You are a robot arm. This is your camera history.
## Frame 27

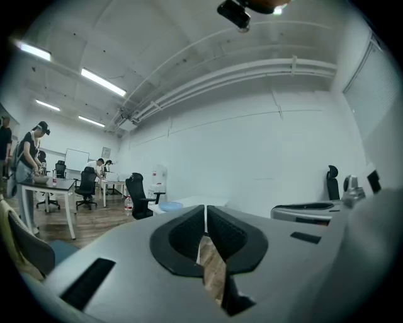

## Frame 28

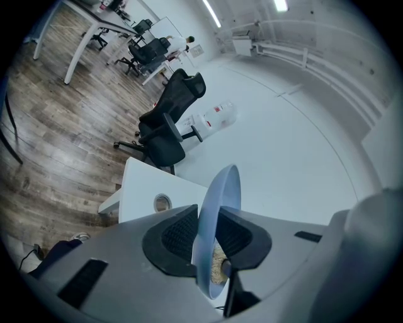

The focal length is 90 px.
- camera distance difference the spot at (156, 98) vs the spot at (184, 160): 0.61 meters
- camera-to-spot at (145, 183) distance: 0.22 meters
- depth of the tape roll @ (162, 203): 0.24 meters
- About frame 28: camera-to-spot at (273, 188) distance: 0.77 meters
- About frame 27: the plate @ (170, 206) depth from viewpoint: 0.88 meters
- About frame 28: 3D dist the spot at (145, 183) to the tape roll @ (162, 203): 0.07 meters
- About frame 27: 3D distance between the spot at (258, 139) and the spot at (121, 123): 4.36 meters
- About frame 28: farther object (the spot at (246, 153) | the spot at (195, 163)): the spot at (195, 163)
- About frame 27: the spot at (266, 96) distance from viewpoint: 1.35 meters
